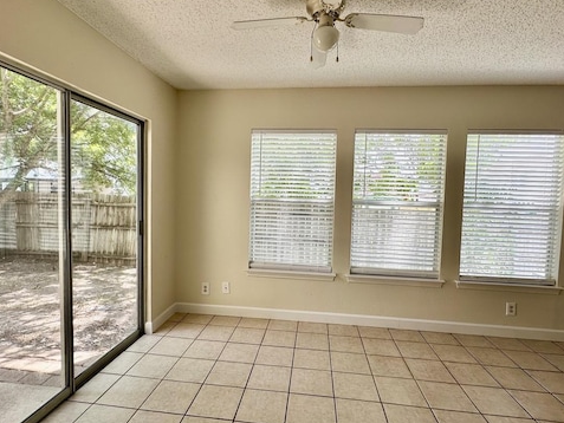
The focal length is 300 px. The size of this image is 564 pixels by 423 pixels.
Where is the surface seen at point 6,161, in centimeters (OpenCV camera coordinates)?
(-150, -27, 159)

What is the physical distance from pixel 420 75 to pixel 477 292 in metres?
2.22

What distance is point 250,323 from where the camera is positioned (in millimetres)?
3220

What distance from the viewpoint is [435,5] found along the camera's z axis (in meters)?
1.76

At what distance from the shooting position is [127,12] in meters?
1.85

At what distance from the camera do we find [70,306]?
1988mm

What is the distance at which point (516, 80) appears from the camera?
284 centimetres

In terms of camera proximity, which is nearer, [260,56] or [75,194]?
[75,194]

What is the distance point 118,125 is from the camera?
8.30 ft

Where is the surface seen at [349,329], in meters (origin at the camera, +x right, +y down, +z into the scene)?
(0.70, 1.23, 3.16)

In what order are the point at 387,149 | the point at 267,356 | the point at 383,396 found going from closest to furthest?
1. the point at 383,396
2. the point at 267,356
3. the point at 387,149

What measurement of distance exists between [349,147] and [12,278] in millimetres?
2878

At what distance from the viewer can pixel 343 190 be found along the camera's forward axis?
3165 mm

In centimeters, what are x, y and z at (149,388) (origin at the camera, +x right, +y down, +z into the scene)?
(-95, 126, 212)

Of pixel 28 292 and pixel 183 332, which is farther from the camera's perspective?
pixel 183 332

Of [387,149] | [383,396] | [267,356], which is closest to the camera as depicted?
[383,396]

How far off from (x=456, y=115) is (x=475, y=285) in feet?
5.64

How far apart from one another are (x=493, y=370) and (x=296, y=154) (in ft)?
8.50

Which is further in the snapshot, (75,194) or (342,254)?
(342,254)

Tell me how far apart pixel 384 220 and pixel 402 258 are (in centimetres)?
44

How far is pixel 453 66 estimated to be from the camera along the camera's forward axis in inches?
101

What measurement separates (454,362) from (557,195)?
1.93 m

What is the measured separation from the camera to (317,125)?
3166 mm
